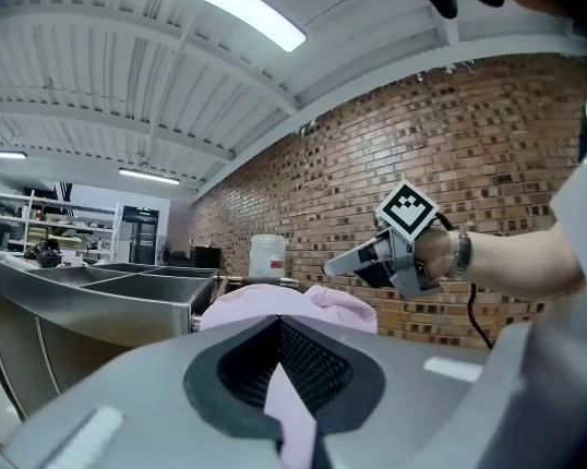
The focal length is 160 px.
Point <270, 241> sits 128.1cm from the camera.
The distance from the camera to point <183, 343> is 6.0cm.
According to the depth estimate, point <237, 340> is 6.9cm from the camera.
